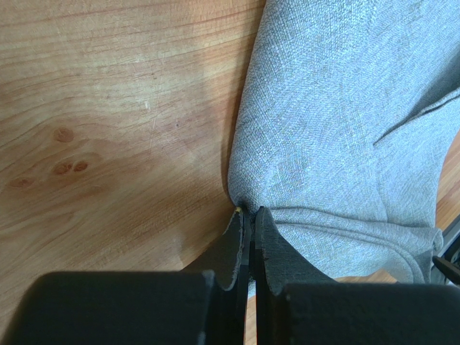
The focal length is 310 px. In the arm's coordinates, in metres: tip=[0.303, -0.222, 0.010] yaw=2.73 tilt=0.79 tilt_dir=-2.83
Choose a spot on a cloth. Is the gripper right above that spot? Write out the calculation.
Cloth: at (372, 71)
Where the gripper would land: (247, 211)
Offset right in the image ≈ 0.087 m
Offset up in the image ≈ 0.063 m
Image right, in the arm's axes = (cos(yaw), sin(yaw)) = (cos(2.73), sin(2.73)) = (-0.916, 0.400)
Image up, in the arm's axes = (-sin(yaw), cos(yaw)) = (-0.400, -0.916)
Move = offset right * image right + offset up * image up = 0.087 * (-0.916, 0.400) + 0.063 * (-0.400, -0.916) = (-0.105, -0.023) m
Target = tip + move = (0.303, -0.222) + (-0.105, -0.023) = (0.198, -0.245) m
Length of the move = sqrt((-0.105)^2 + (-0.023)^2) = 0.107 m
Lined up (within 0.02 m)? 0.107 >= 0.02, so no
